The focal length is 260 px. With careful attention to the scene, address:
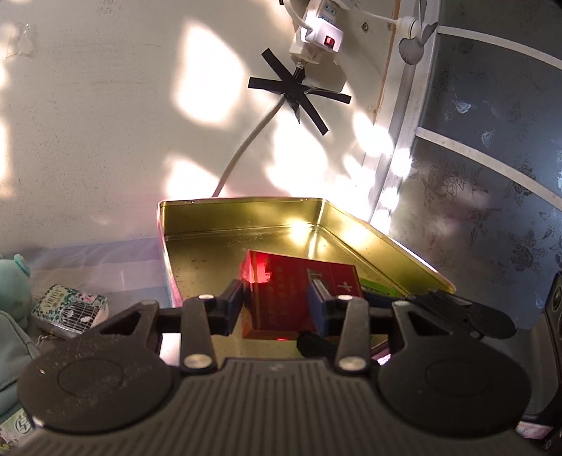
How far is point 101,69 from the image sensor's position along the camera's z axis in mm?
240

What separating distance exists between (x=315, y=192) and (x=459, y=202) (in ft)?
1.090

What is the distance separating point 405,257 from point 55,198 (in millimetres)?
521

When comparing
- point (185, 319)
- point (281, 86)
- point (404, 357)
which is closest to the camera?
point (404, 357)

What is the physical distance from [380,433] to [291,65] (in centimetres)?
47.4

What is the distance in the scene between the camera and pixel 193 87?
328 mm

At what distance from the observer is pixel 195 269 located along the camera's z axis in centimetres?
34.1

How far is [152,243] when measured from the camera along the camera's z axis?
378 mm

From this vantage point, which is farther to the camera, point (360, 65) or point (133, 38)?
point (360, 65)

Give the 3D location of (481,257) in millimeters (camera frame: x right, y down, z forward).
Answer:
(449, 71, 435)

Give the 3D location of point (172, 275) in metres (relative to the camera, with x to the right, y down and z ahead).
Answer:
(-0.088, 0.043, 0.210)

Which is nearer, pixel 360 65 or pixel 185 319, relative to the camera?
pixel 185 319

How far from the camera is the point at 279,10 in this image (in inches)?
12.68

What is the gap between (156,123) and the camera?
1.063 ft

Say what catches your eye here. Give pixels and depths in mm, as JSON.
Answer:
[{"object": "open tin", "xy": [369, 235], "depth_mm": 416}, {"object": "wall", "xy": [105, 122], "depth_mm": 280}]

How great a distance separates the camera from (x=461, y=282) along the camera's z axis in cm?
48.0

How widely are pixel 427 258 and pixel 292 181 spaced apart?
37.7cm

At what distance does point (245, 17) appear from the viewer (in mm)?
304
